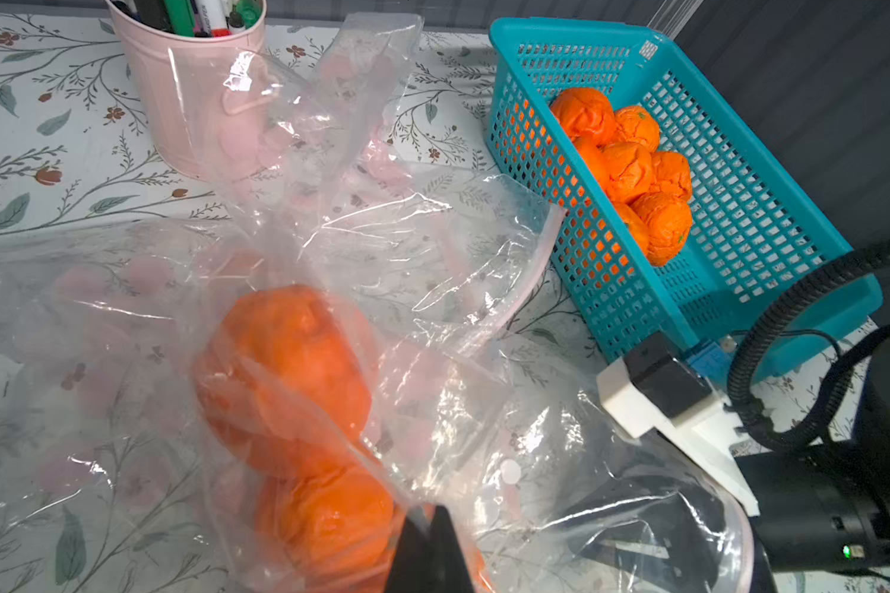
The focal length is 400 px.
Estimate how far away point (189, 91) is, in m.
0.258
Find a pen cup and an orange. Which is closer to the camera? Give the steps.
Pen cup: pixel (145, 44), depth: about 23.7 cm
Orange: pixel (668, 219), depth: about 37.8 cm
Comparison: 23.7 < 37.8
Closer: pen cup
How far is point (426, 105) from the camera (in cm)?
45.2
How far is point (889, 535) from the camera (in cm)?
19.1
